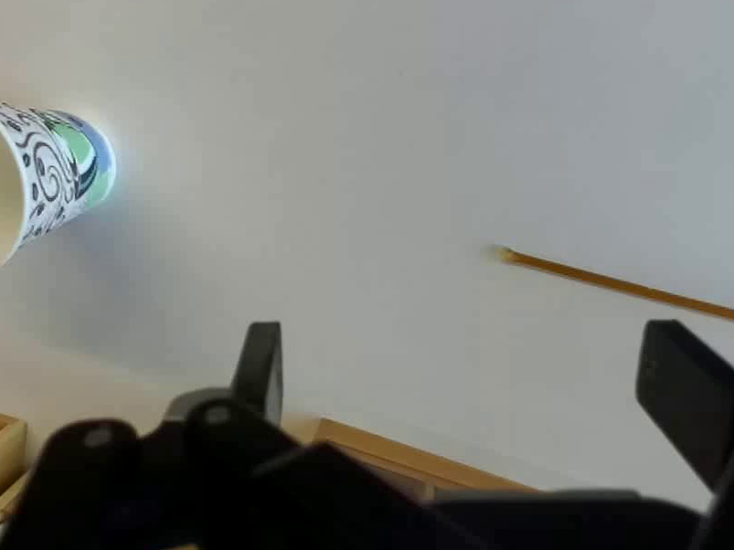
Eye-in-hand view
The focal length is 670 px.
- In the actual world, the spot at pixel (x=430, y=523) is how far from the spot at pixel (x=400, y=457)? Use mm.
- They're about 340mm apart.
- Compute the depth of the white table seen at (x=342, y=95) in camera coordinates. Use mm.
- Depth: 374mm.
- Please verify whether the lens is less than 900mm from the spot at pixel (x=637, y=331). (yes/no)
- Yes.
